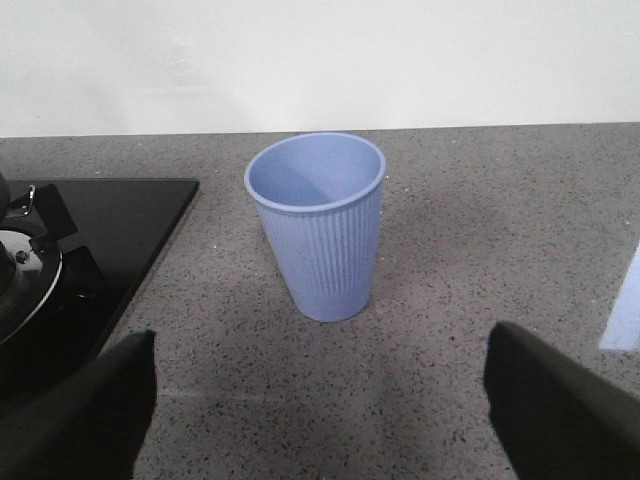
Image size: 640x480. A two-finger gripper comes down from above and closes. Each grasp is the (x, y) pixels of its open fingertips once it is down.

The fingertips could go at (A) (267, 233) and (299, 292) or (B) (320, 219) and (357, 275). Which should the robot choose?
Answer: B

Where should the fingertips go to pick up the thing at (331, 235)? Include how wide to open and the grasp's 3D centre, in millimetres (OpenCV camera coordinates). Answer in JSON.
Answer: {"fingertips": [[249, 226], [386, 187]], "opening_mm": 90, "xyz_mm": [-3, -14, 303]}

